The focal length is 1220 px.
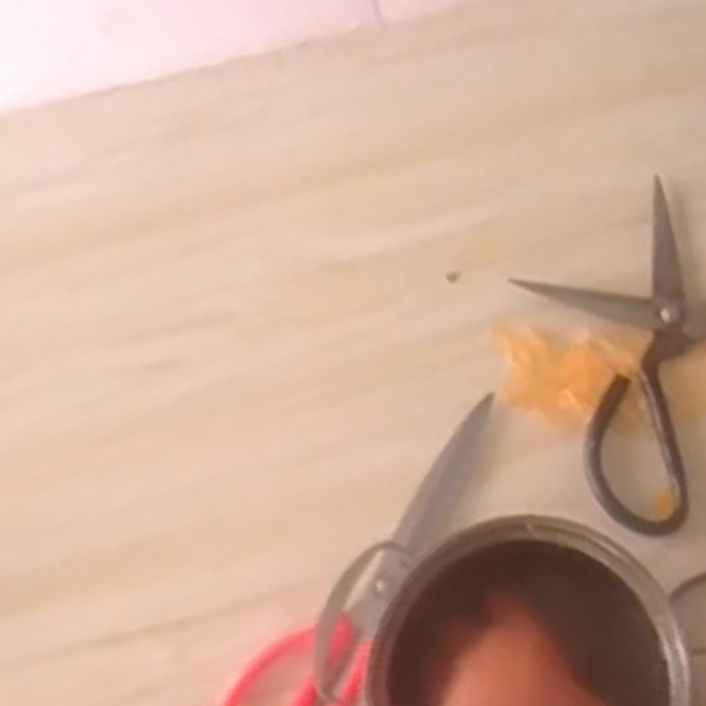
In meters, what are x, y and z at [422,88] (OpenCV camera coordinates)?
(0.048, -0.186, 0.847)

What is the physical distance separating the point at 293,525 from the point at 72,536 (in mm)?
130

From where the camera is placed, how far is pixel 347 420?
772mm

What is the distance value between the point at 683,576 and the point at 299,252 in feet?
1.03

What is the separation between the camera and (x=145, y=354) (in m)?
0.80

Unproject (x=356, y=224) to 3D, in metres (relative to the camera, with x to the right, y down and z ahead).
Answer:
(0.003, -0.085, 0.807)

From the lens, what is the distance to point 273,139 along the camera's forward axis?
832mm

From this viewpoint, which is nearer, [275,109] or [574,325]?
[574,325]

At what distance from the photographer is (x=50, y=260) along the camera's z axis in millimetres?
827

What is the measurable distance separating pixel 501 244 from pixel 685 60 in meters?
0.19

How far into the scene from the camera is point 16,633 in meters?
0.74

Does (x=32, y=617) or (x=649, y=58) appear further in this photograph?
(x=649, y=58)

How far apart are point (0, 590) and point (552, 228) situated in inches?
15.83

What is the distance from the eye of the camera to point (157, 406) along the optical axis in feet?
2.59

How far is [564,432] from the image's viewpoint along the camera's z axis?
732 millimetres

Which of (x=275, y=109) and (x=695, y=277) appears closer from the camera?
(x=695, y=277)

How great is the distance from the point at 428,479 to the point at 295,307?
13.9 cm

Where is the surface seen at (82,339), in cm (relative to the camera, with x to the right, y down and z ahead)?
(-17.0, -1.0, 80.4)

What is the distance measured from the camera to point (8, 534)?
2.512 feet

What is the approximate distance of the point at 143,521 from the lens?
0.77 meters

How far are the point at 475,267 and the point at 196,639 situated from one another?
0.28 meters
